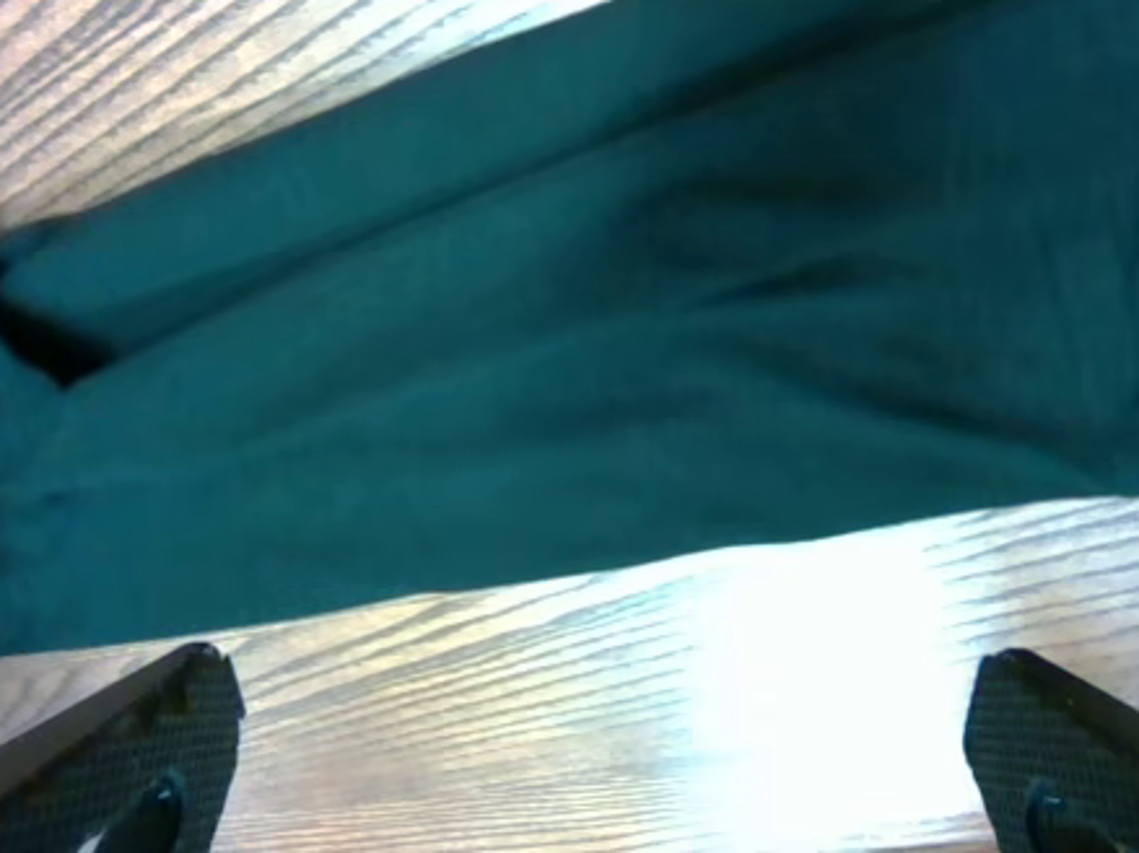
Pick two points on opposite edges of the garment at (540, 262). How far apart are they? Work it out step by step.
Physical size ≈ 19.3 cm
Edge pixels: (498, 44), (600, 568)
Apparent size = √((600 − 498)² + (568 − 44)²) = 534 px
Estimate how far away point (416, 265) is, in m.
0.285
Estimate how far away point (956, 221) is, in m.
0.251
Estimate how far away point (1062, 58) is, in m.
0.227
